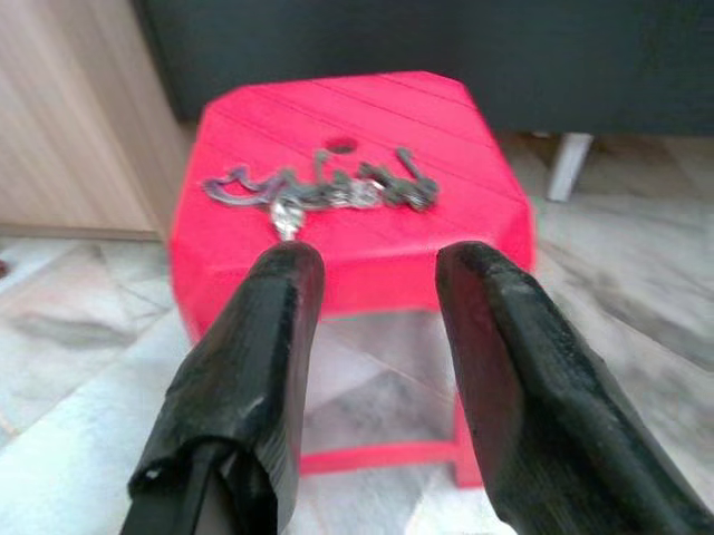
**What's the distance to the surface at (218, 198) from the camera position, in cm? Roughly is fine.**
32 centimeters

**From the camera, how far is the surface at (404, 213), in cm? Roughly is fine.**
30 centimeters

**Estimate the distance between the camera and the surface at (635, 351). [cm] Roughly is fine.**
75 centimeters

**How much distance lies between the surface at (658, 243) and the surface at (218, 198), point to point, in cm? Roughly is fine.**
94 centimeters

**Who's closer to the camera, the surface at (297, 419) or the surface at (60, 340)?**
the surface at (297, 419)

**Find the depth of the surface at (358, 94). [cm] Roughly is fine.**
43 centimeters

